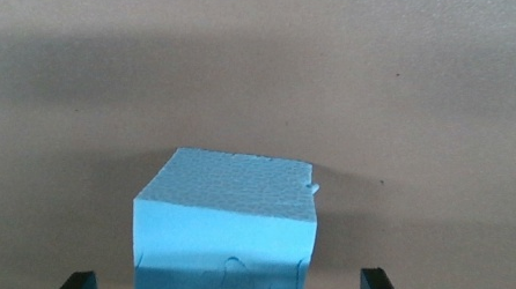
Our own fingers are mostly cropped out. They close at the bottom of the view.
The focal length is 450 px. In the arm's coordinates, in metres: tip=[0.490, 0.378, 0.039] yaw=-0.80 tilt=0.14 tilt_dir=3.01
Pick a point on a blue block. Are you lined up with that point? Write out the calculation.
Blue block: pixel (225, 221)
Where the gripper would land: (230, 281)
Error right in the picture: about 0.004 m
Error up in the picture: about 0.035 m
Picture right, in the arm's axes = (cos(yaw), sin(yaw)) = (cos(-0.80), sin(-0.80)) = (0.697, -0.717)
Picture up, in the arm's axes = (-sin(yaw), cos(yaw)) = (0.717, 0.697)
Move = error right * picture right + error up * picture up = 0.004 * (0.697, -0.717) + 0.035 * (0.717, 0.697) = (0.028, 0.022) m
Goal = tip + move = (0.490, 0.378) + (0.028, 0.022) = (0.518, 0.400) m
Length of the move = sqrt(0.028^2 + 0.022^2) = 0.036 m
Lined up (within 0.02 m)? 0.036 >= 0.02, so no
